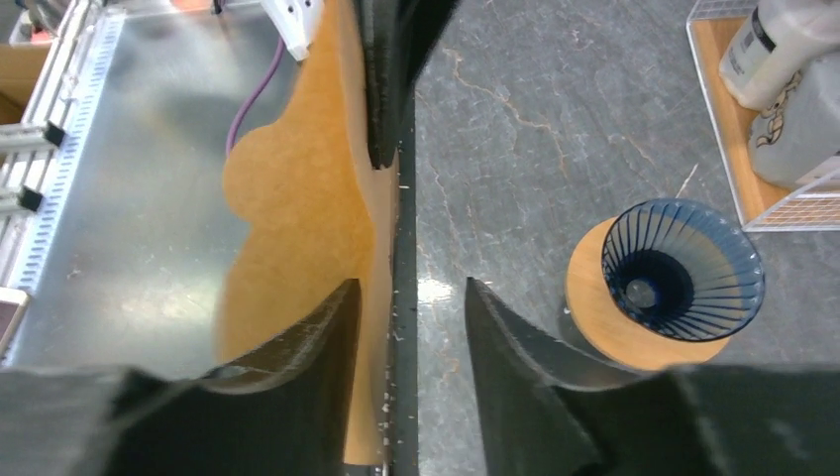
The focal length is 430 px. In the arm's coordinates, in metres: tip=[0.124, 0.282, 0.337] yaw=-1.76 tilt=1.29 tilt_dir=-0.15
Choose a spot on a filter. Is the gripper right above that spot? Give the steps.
Filter: at (681, 260)
Where the gripper would land: (454, 376)
Error right in the picture: about 0.175 m
Error up in the picture: about 0.063 m
Picture right, in the arm's axes = (cos(yaw), sin(yaw)) = (cos(-1.76), sin(-1.76)) = (-0.188, -0.982)
Picture up, in the arm's axes = (-sin(yaw), cos(yaw)) = (0.982, -0.188)
Move = error right * picture right + error up * picture up = 0.175 * (-0.188, -0.982) + 0.063 * (0.982, -0.188) = (0.029, -0.184) m
Target = tip + move = (0.124, 0.282) + (0.029, -0.184) = (0.153, 0.098) m
Length of the move = sqrt(0.029^2 + (-0.184)^2) = 0.186 m
Lined up (within 0.02 m)? 0.186 >= 0.02, so no
